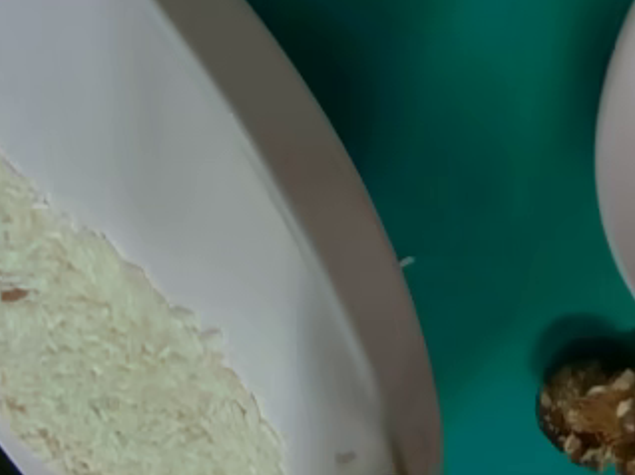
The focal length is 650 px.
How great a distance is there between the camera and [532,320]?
0.614 feet

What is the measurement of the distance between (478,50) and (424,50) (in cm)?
1.4

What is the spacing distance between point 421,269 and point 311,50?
0.070m

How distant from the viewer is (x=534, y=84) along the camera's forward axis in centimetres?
16.0

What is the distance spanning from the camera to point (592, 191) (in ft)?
0.536

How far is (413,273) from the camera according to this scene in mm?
198

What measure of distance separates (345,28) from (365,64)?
0.010 meters

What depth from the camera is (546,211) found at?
0.564 feet

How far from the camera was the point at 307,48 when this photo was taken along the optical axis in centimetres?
18.5

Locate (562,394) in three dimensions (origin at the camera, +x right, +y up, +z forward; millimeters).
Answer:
(69, -45, 173)

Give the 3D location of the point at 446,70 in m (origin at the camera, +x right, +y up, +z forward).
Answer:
(0.034, 0.044, 0.169)

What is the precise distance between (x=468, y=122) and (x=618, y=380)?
83mm

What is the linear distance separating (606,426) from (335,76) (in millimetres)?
127

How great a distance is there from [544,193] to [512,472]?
0.343 feet

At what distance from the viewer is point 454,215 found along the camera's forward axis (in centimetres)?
18.5

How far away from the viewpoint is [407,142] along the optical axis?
0.598 feet

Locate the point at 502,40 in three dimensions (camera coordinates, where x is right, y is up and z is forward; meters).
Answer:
(0.046, 0.049, 0.160)

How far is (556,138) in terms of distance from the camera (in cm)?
16.3
